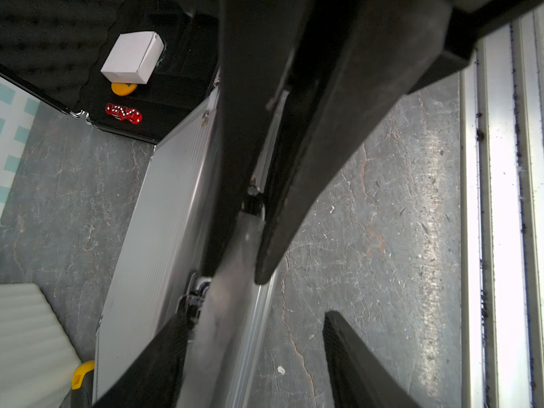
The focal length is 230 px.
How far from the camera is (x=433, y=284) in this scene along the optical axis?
0.22 m

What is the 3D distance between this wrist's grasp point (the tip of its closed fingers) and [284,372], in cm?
17.9

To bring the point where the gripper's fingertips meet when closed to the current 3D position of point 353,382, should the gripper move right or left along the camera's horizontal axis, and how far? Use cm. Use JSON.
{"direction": "right", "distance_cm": 2.8}

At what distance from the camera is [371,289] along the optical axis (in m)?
0.23

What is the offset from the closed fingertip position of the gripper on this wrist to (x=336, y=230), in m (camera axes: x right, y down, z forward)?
(0.075, -0.022, 0.154)

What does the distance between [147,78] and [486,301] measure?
1.489ft

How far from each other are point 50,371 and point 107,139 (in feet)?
1.00

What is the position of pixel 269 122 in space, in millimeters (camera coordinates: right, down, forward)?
(-1, -19, 55)

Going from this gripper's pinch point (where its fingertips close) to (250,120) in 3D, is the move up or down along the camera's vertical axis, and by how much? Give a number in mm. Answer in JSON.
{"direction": "up", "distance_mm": 67}

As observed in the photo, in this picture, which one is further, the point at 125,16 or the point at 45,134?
the point at 45,134

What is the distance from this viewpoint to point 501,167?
23.0 centimetres

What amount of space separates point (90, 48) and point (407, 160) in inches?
17.98

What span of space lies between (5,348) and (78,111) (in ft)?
0.98

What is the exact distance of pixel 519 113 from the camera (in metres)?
0.24

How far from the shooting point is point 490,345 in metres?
0.21

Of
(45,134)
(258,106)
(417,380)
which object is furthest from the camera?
(45,134)

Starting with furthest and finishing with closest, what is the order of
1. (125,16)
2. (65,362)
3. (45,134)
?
(45,134)
(125,16)
(65,362)

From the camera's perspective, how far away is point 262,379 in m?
0.24

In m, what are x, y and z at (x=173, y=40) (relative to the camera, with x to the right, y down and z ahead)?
(-0.156, -0.241, 0.340)

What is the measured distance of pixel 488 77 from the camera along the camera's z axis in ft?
0.81

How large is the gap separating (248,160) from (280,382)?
0.25m

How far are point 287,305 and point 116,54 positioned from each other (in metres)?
0.41

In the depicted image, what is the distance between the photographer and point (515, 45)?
247mm

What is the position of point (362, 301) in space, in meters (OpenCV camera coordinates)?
(0.087, 0.089, 0.233)

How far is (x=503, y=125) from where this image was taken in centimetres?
23.6

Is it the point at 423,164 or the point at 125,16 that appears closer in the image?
the point at 423,164
